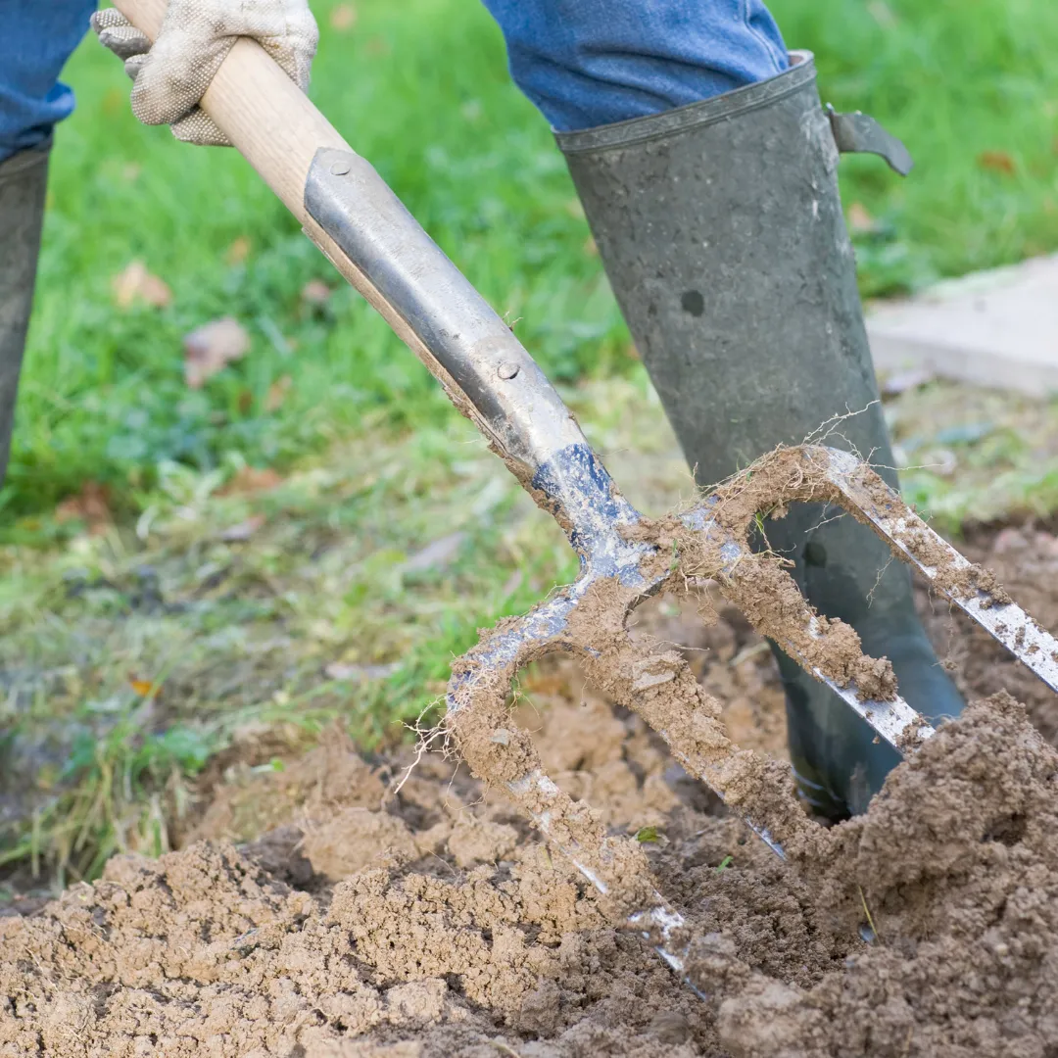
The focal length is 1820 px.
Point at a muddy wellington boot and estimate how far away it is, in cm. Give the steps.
Position in the image: (764, 359)
Edges: (696, 105), (881, 782)
Apparent size = √((881 − 696)² + (782 − 105)²) = 702 px
Actual size ≈ 33.7 cm
Distance = focal length × actual size ÷ apparent size = 1820 × 33.7 ÷ 702 = 87.4 cm
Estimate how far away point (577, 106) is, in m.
0.86
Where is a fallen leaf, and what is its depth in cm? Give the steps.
Position in the image: (213, 349)
Edges: (184, 375), (240, 324)
Apparent size = √((240 − 184)² + (375 − 324)²) = 76 px
Actual size ≈ 6.2 cm
Distance = focal length × actual size ÷ apparent size = 1820 × 6.2 ÷ 76 = 148.5 cm
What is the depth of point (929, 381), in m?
1.34
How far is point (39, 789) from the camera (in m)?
1.02
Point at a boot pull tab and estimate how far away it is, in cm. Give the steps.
Position in the image: (868, 139)
Edges: (827, 115), (912, 166)
Apparent size = √((912 − 827)² + (166 − 115)²) = 99 px
Actual size ≈ 5.0 cm
Distance = focal length × actual size ÷ apparent size = 1820 × 5.0 ÷ 99 = 91.9 cm
